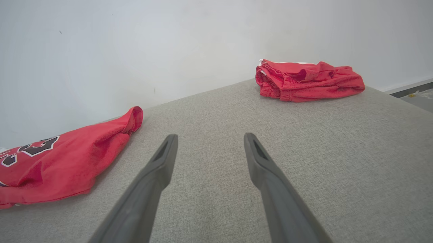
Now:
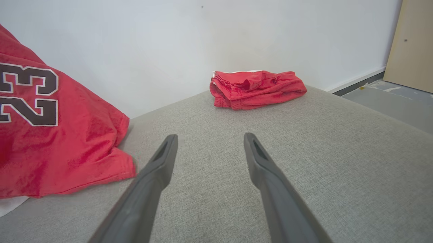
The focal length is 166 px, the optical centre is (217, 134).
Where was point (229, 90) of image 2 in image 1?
[280, 79]
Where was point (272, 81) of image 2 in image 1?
[329, 74]
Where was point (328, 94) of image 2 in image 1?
[388, 95]
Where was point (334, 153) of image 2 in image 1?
[401, 156]
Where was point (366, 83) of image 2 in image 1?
[416, 91]
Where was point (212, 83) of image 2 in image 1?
[259, 71]
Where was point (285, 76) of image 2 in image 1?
[343, 70]
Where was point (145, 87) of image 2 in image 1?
[184, 72]
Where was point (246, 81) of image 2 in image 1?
[302, 70]
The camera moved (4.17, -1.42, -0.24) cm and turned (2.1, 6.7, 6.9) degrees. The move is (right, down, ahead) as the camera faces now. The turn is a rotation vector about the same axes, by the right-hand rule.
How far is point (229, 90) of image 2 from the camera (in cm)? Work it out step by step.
In image 1: (280, 79)
Lens distortion: small
Corrected for the turn = (280, 79) rotated by (-2.1, -6.7, -6.9) degrees = (252, 82)
Shift in x = 252 - 229 = 23 px
Pixels from centre = 252 - 217 = 35 px
Depth = (focal length * move right - pixels from centre * move ahead) / shift = (166 * 4.17 - 35 * (-0.24)) / 23 = (692.22 - (-8.4)) / 23 = 700.62 / 23 = 30.5 cm
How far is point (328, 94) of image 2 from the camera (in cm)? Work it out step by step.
In image 1: (388, 95)
Lens distortion: too large to triangulate
Estimated depth ≈ 31.6 cm
